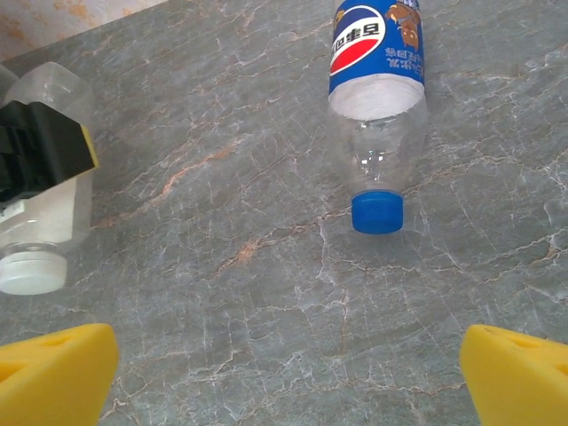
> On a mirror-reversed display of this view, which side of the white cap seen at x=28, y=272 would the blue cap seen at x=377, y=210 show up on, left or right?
left
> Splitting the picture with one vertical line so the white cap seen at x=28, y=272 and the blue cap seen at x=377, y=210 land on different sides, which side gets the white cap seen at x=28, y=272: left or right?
left
